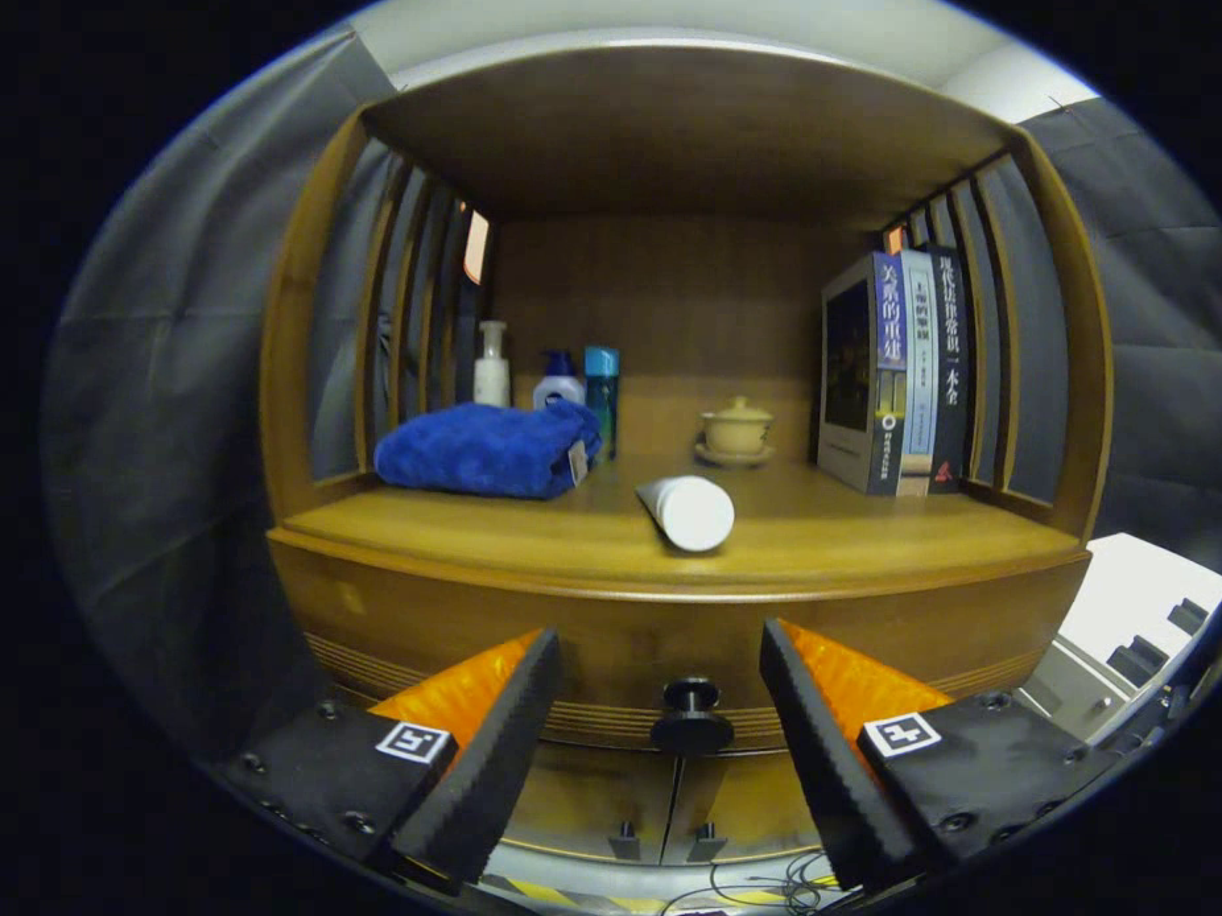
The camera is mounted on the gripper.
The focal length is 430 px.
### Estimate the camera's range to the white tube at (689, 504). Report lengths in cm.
21.9 cm

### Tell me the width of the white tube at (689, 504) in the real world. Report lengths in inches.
1.5 in

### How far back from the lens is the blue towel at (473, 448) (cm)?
30.9 cm

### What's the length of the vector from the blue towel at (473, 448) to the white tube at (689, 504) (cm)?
18.7 cm

